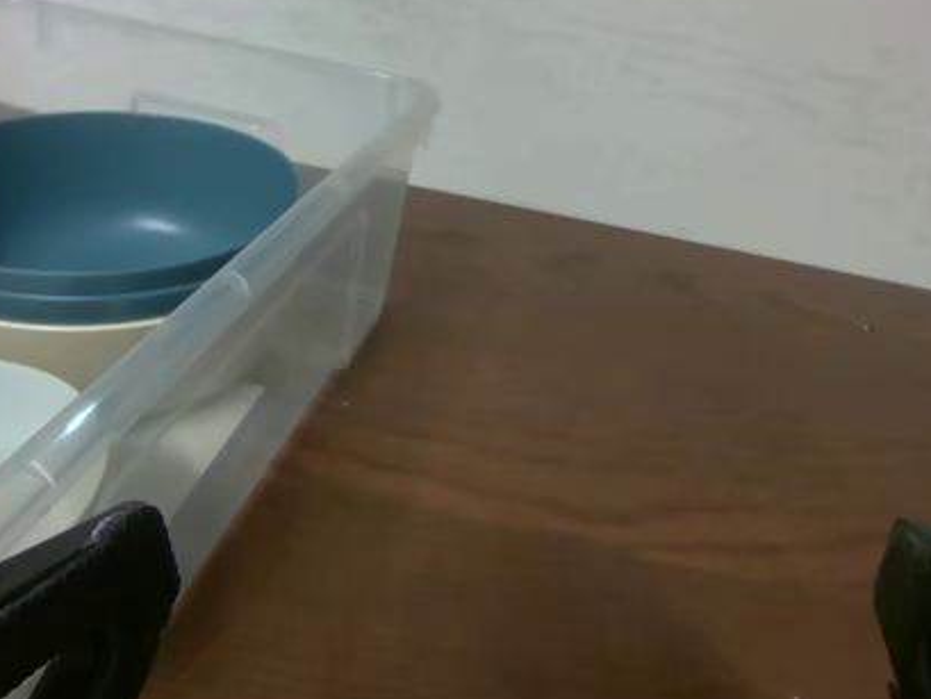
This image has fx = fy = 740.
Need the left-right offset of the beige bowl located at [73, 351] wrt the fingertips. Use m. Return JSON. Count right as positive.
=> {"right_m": -0.165}
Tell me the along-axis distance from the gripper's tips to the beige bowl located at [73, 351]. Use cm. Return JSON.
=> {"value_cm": 16.7}
